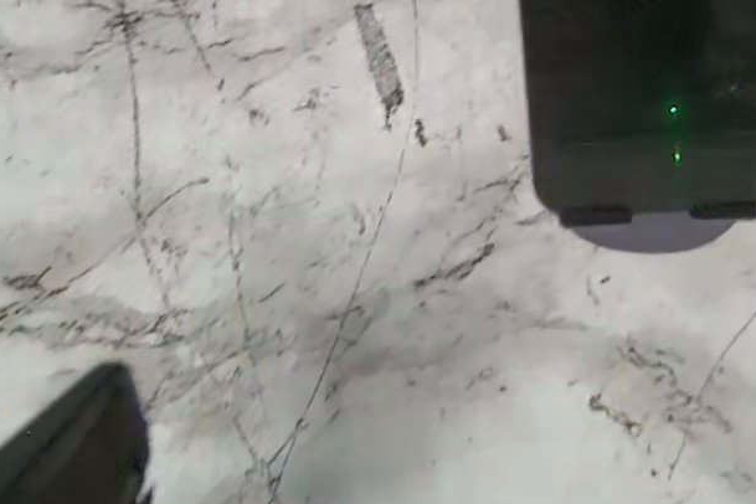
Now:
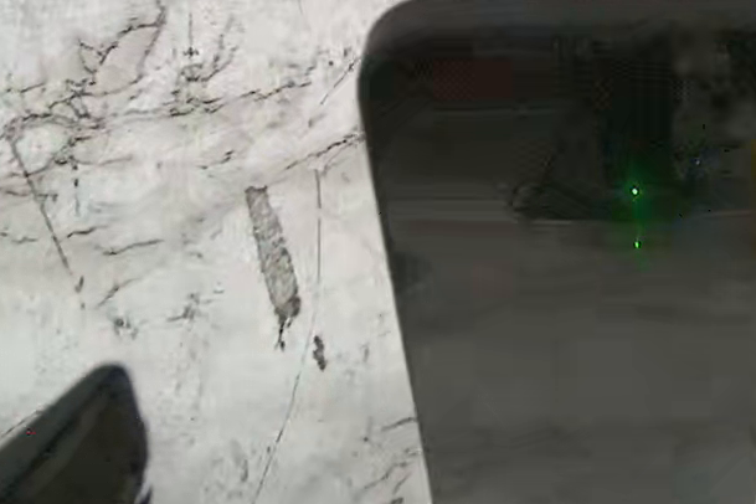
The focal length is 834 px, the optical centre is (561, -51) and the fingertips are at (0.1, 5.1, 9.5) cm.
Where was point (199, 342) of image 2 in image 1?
[320, 126]
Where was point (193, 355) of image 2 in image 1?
[315, 137]
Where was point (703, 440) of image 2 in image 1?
[739, 125]
